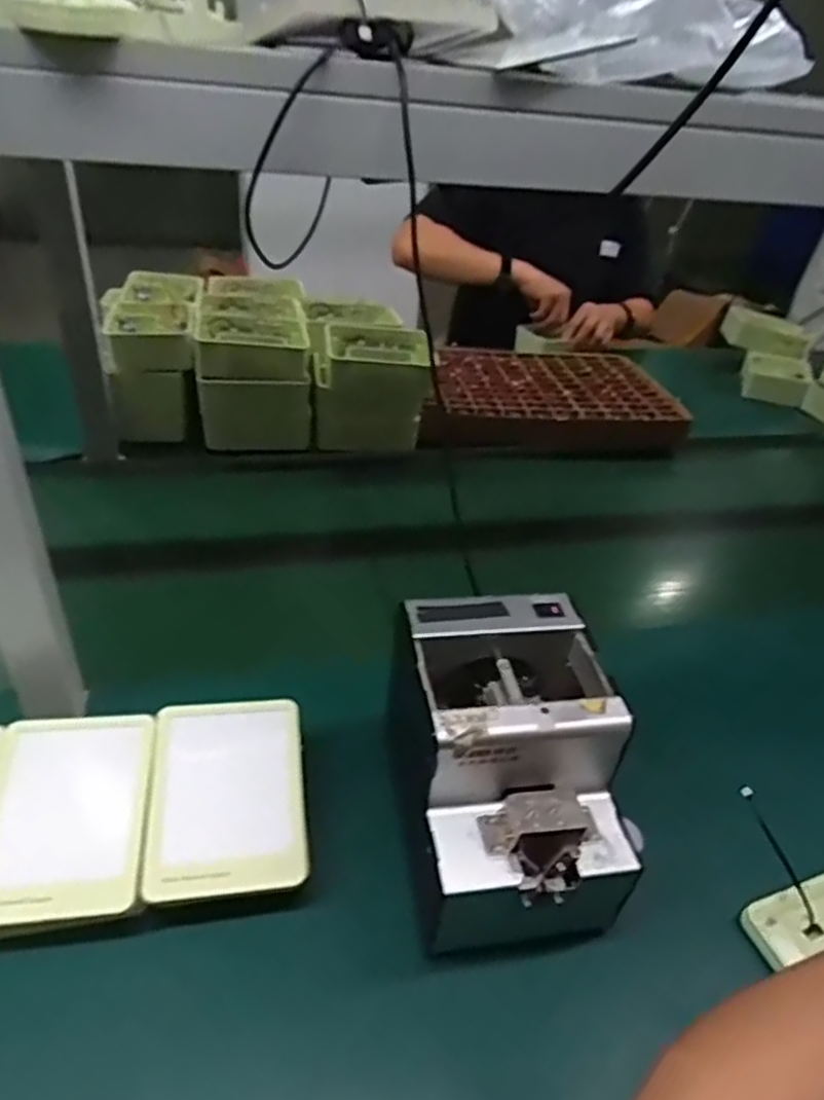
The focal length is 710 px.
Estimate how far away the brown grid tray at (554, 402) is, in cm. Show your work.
Opposite edges: (423, 407), (691, 417)
Real span ≈ 43.4 cm
Span in pixels = √((691 - 423)² + (417 - 407)²) = 268 px
Depth = focal length · real span / span in pixels = 710 · 43.4 / 268 = 115.0 cm
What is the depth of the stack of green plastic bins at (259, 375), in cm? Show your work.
Opposite edges: (248, 278), (253, 452)
Real span ≈ 25.5 cm
Span in pixels = √((253 - 248)² + (452 - 278)²) = 174 px
Depth = focal length · real span / span in pixels = 710 · 25.5 / 174 = 104.1 cm
